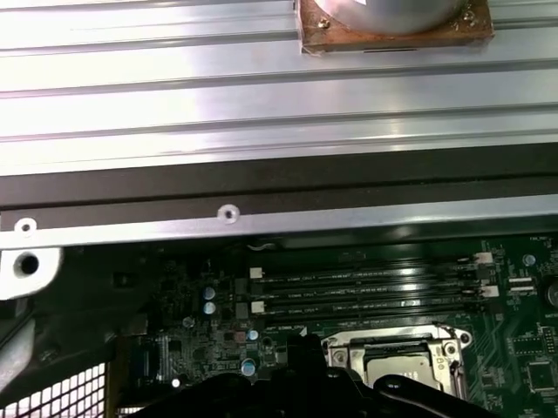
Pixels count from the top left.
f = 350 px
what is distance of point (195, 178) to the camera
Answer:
8 centimeters
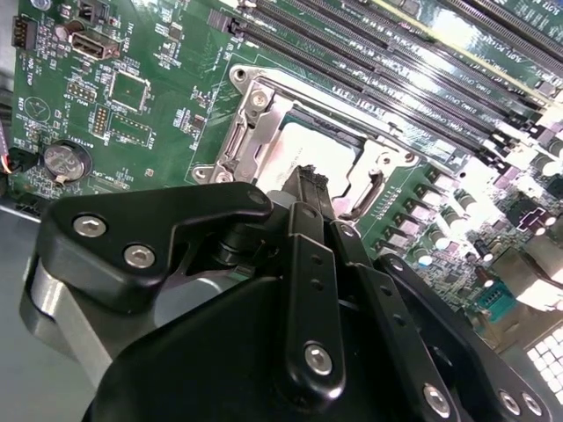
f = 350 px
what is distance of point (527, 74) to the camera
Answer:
16 centimeters
